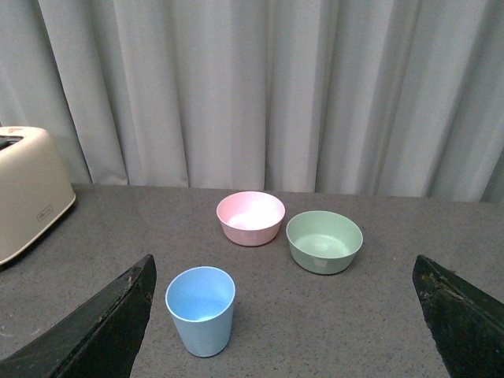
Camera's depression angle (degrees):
30
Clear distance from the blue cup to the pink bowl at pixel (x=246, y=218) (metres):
0.134
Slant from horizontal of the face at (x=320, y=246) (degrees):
7
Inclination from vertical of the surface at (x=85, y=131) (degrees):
13
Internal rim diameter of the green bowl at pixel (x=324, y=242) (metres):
0.109
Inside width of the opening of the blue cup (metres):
0.072
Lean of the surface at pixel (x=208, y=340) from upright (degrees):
8
